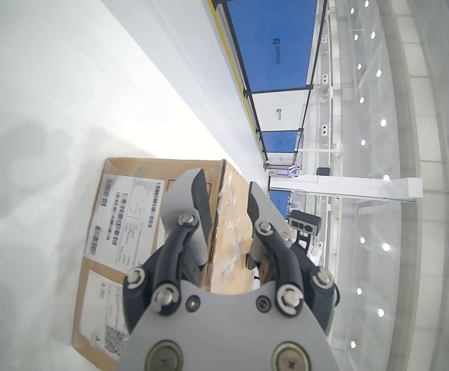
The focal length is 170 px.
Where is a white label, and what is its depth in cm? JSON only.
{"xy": [122, 231], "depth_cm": 17.5}
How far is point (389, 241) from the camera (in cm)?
412.5
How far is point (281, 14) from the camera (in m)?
1.690
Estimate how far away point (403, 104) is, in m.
3.794
